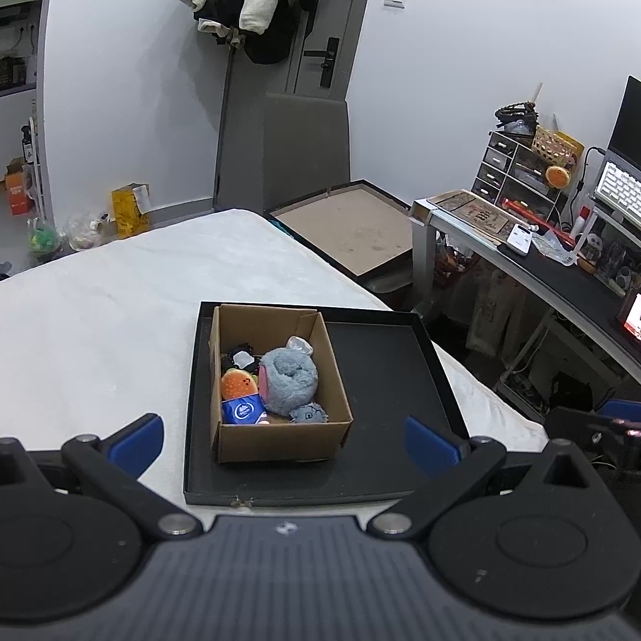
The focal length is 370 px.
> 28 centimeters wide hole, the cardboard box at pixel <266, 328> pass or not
yes
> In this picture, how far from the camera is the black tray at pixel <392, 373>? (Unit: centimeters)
60.7 centimeters
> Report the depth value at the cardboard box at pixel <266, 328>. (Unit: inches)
21.7 inches
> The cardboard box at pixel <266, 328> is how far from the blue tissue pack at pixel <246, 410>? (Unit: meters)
0.141 meters
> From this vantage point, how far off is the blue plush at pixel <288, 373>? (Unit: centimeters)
48.7 centimeters
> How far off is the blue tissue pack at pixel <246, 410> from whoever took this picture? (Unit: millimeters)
457 millimeters
